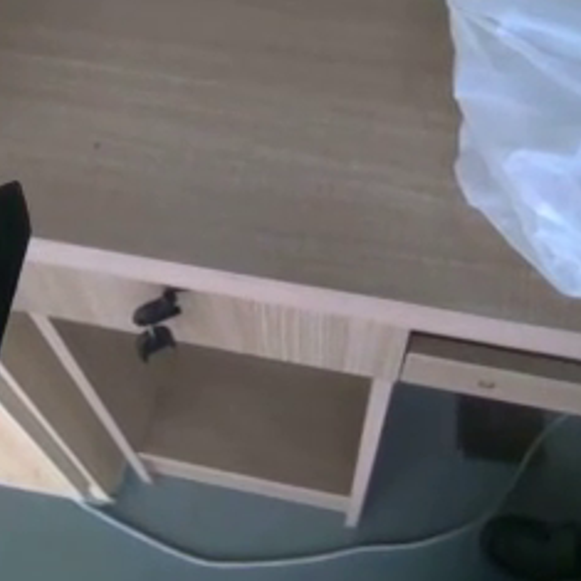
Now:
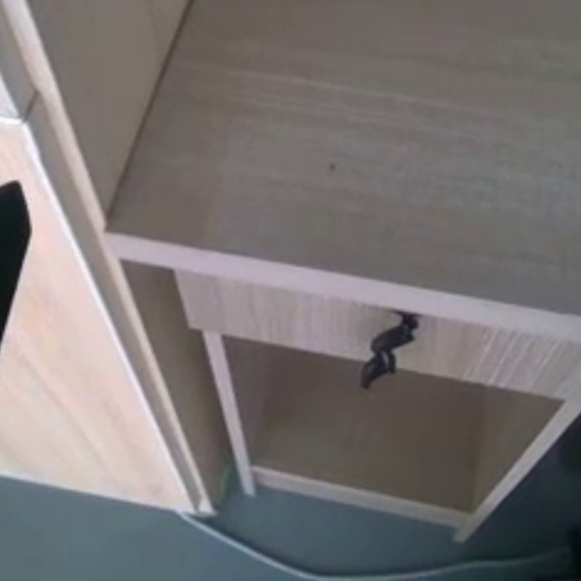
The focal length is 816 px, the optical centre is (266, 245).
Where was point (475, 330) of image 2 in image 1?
[242, 303]
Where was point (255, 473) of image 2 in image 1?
[146, 461]
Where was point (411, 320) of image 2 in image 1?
[171, 293]
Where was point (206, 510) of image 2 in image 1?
[100, 497]
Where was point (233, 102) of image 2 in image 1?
[14, 85]
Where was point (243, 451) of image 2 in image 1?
[121, 437]
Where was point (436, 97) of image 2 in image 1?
[210, 78]
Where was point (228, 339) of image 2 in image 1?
[55, 321]
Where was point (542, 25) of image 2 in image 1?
[326, 8]
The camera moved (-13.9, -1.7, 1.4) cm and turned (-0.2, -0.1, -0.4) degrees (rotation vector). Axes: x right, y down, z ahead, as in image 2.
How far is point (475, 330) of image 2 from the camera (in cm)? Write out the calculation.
Match in image 1: (242, 303)
Lens distortion: small
Corrected for the turn = (242, 303) rotated by (0.2, 0.1, 0.4) degrees = (243, 300)
Parallax in x = 243 - 475 = -232 px
Pixels from centre = 243 - 266 = -23 px
Depth = (focal length * move right - pixels from centre * move ahead) / parallax = (816 * (-13.9) - (-23) * 1.4) / (-232) = (-11342.4 - (-32.2)) / (-232) = -11310.2 / (-232) = 48.8 cm
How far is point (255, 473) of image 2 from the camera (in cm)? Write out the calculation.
Match in image 1: (146, 461)
Lens distortion: small
Corrected for the turn = (146, 461) rotated by (0.2, 0.1, 0.4) degrees = (146, 457)
Parallax in x = 146 - 255 = -109 px
Pixels from centre = 146 - 266 = -120 px
Depth = (focal length * move right - pixels from centre * move ahead) / parallax = (816 * (-13.9) - (-120) * 1.4) / (-109) = (-11342.4 - (-168)) / (-109) = -11174.4 / (-109) = 102.5 cm
